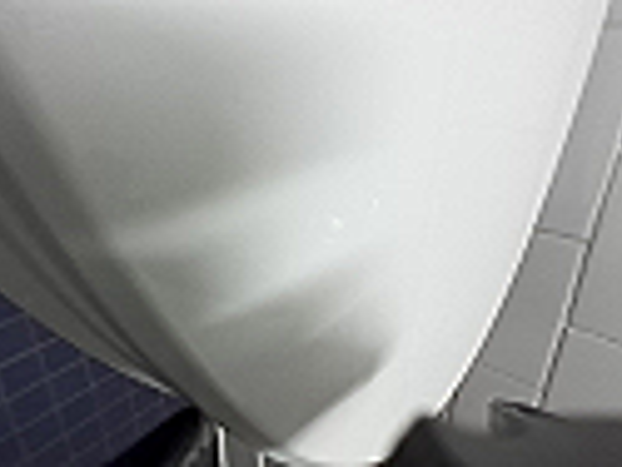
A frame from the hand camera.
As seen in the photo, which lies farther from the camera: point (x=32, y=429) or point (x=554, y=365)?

point (x=32, y=429)

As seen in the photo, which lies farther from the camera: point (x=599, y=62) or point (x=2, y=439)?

point (x=2, y=439)

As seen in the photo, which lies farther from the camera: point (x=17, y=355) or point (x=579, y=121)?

point (x=17, y=355)

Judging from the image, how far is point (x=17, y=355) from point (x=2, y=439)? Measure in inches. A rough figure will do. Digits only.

4

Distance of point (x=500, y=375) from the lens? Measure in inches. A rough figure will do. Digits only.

18

